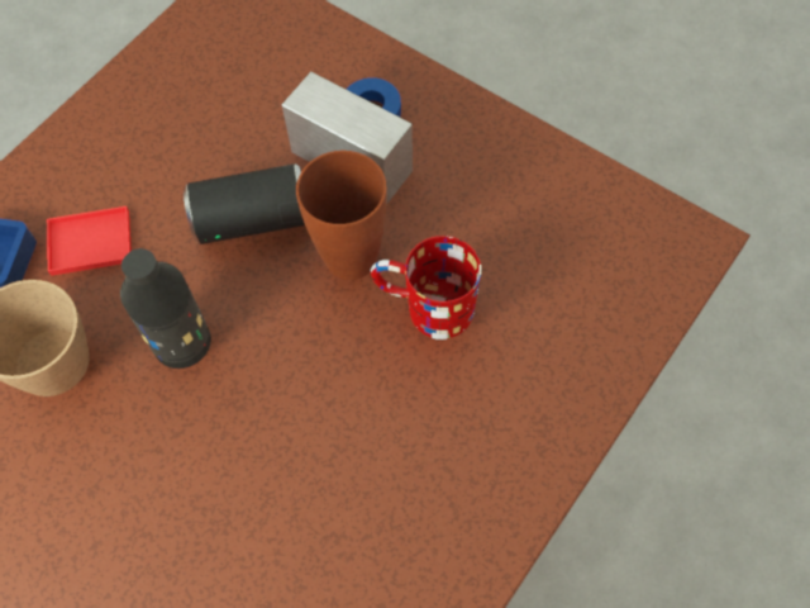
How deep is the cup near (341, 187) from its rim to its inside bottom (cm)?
12.5
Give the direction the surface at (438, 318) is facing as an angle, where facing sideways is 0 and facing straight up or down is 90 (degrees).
2
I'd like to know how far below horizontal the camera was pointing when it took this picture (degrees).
63
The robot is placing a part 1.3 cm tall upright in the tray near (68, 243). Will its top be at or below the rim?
no
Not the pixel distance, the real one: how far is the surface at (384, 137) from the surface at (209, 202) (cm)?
19.1
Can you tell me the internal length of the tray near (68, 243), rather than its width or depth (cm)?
8.3
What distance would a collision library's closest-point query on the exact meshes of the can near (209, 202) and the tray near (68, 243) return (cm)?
7.1
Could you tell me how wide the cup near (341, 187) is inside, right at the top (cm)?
8.1
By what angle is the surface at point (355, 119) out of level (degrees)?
0
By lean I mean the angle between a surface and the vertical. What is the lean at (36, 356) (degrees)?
90
